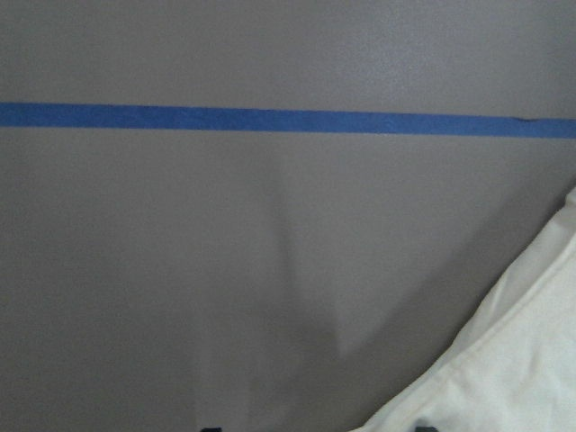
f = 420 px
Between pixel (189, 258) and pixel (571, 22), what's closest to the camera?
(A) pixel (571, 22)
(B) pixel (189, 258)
B
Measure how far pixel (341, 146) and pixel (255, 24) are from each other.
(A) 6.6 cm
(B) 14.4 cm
A
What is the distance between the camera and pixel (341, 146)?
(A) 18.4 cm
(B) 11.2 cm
A
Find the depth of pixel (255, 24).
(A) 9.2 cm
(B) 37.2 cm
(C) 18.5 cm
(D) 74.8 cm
C
